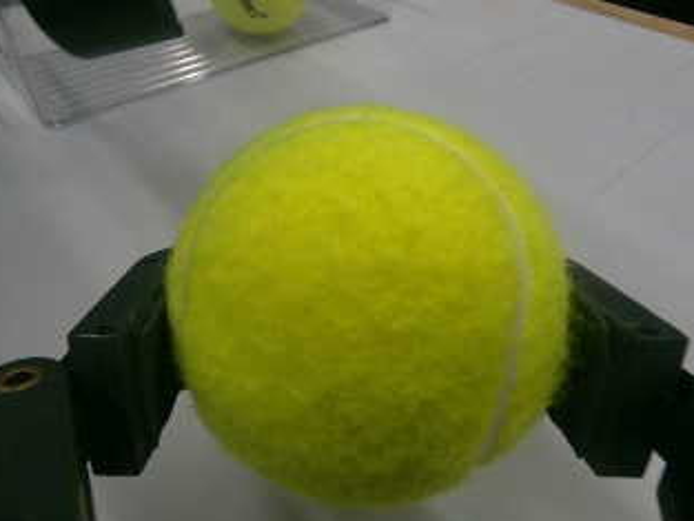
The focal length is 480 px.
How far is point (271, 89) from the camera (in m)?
0.27
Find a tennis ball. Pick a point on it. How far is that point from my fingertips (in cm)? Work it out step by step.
Where the fingertips would meet: at (349, 293), depth: about 11.2 cm
Tennis ball: at (366, 276), depth: about 4.8 cm
Ahead = object depth - fingertip depth = 4.8 - 11.2 = -6.4 cm
Right of the fingertips: about -0.3 cm
Down from the fingertips: about -0.6 cm
Straight-line distance = sqrt(ahead^2 + right^2 + down^2) = sqrt((-6.4)^2 + (-0.3)^2 + (-0.6)^2) = 6.4 cm
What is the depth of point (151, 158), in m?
0.22
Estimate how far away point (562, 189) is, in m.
0.21
